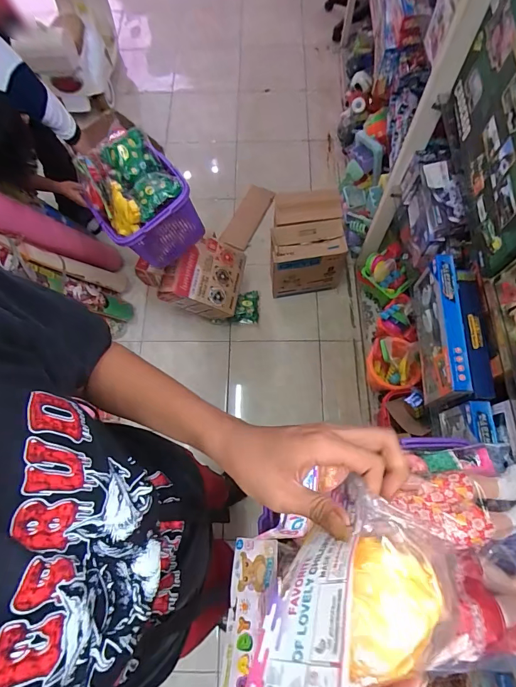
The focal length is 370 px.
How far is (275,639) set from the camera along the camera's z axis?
0.23 m

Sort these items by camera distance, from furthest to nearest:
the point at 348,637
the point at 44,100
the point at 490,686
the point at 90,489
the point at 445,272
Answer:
1. the point at 44,100
2. the point at 445,272
3. the point at 490,686
4. the point at 90,489
5. the point at 348,637

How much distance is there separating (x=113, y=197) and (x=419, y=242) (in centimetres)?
91.5

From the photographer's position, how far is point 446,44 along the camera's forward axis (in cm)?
81.9

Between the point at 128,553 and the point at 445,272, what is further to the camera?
the point at 445,272

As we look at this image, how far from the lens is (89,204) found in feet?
3.79

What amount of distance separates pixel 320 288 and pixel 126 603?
56.61 inches

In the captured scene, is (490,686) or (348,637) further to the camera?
(490,686)

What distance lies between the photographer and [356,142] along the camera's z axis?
1512 mm

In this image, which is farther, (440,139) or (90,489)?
(440,139)

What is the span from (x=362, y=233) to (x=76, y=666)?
1549 millimetres

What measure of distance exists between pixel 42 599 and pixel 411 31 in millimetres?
1568

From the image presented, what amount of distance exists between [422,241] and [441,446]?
2.205 feet

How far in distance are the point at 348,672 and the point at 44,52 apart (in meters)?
2.16

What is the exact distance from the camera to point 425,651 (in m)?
0.23

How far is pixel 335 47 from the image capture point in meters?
2.08

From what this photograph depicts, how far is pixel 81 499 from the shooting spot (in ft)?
1.01

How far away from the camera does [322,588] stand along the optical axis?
23.6 cm

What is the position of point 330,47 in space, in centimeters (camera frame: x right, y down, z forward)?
(41.4, -169.4, 212.3)

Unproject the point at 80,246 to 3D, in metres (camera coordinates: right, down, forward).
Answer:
(-0.702, -0.384, 1.471)

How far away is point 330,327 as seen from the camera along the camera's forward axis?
1612 millimetres

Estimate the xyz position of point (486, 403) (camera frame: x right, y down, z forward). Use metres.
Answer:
(0.492, 0.129, 0.799)

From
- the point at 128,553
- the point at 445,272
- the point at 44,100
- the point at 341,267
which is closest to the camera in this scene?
the point at 128,553
